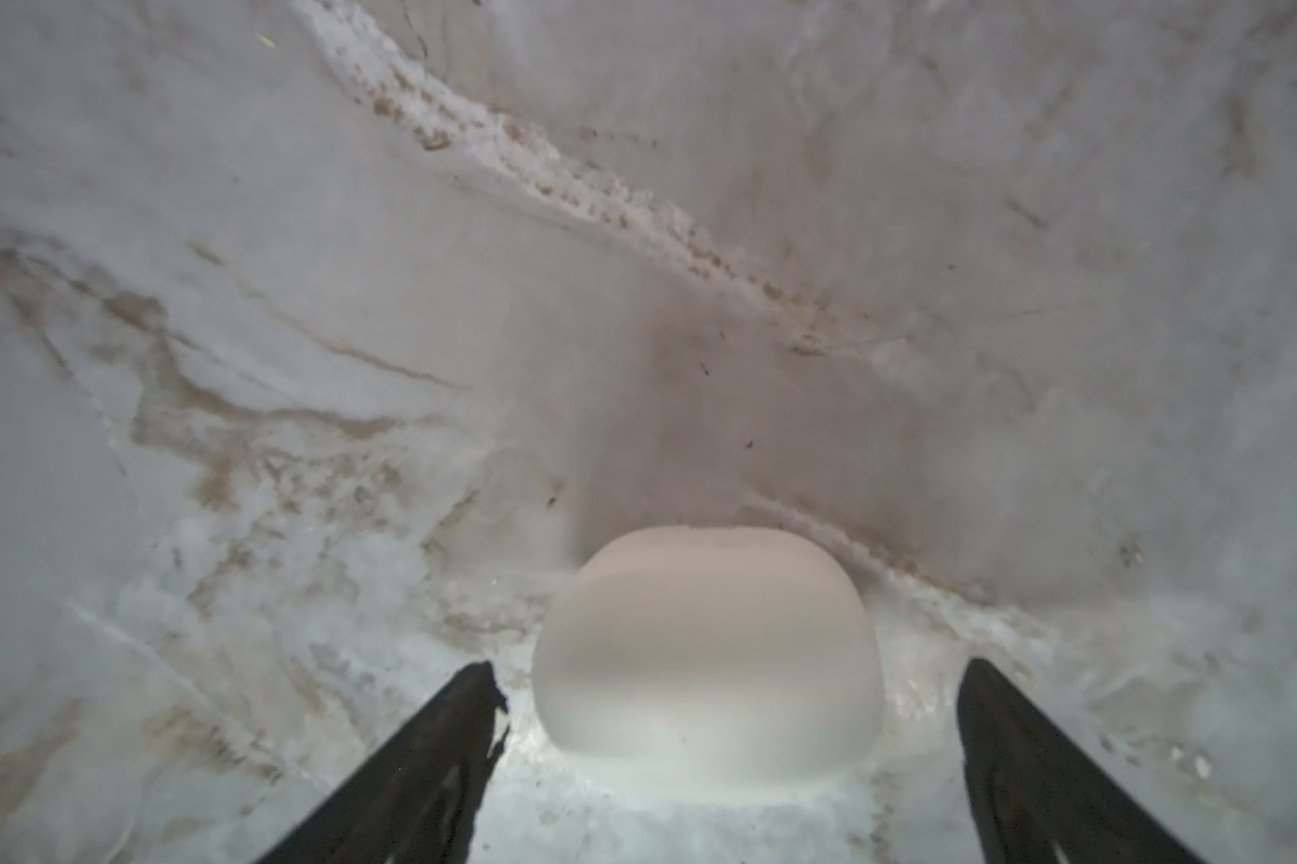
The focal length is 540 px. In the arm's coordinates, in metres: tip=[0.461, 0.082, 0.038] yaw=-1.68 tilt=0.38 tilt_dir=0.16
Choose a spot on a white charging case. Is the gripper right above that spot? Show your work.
White charging case: at (709, 658)
Where the gripper would land: (723, 691)
Offset right in the picture ≈ -0.002 m
Offset up in the picture ≈ 0.009 m
Picture right, in the arm's axes = (cos(yaw), sin(yaw)) = (cos(-1.68), sin(-1.68)) = (-0.109, -0.994)
Picture up, in the arm's axes = (-sin(yaw), cos(yaw)) = (0.994, -0.109)
Move = offset right · picture right + offset up · picture up = -0.002 · (-0.109, -0.994) + 0.009 · (0.994, -0.109) = (0.009, 0.001) m
Target = tip + move = (0.461, 0.082) + (0.009, 0.001) = (0.470, 0.083) m
Length of the move = √(0.009² + 0.001²) = 0.009 m
Lined up (within 0.02 m)? 0.009 < 0.02, so yes
